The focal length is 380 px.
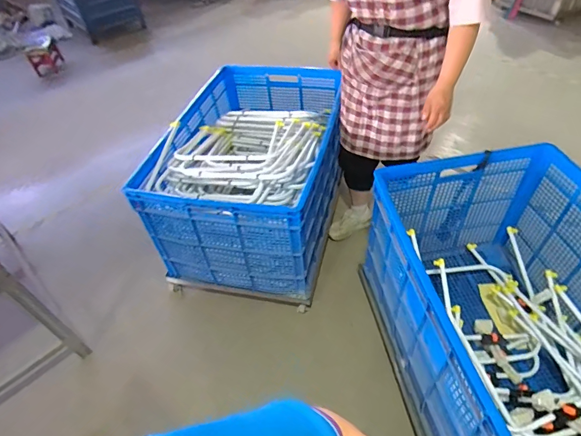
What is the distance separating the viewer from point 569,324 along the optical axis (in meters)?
1.339

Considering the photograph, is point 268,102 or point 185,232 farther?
point 268,102

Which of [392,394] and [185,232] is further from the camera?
[185,232]

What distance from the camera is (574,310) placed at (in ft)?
4.389

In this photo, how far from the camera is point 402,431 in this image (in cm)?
128.4

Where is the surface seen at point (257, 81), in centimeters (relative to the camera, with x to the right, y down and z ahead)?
(-18.0, -74.2, 213.9)

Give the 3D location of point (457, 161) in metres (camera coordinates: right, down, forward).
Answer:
(0.608, -0.205, 1.370)

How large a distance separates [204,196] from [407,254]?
810 millimetres

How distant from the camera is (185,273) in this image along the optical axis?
1790 mm

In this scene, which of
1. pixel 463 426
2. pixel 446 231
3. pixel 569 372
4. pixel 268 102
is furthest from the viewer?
pixel 268 102

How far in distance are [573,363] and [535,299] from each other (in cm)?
25.4

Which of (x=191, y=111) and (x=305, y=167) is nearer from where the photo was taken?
(x=305, y=167)

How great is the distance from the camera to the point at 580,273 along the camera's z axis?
1.338 m

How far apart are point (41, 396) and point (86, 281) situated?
53.4 centimetres

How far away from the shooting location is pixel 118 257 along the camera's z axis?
2019 millimetres

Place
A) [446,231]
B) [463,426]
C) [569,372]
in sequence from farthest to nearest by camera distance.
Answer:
[446,231] > [569,372] > [463,426]

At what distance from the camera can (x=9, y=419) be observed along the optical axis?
1.521m

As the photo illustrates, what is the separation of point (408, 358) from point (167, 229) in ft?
3.479

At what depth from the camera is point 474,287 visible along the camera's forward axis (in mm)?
1614

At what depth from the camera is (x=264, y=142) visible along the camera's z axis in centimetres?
182.7

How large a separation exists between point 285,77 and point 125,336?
153.9cm

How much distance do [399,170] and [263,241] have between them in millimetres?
564

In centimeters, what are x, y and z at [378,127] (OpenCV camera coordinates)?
(35.1, -35.4, 151.3)
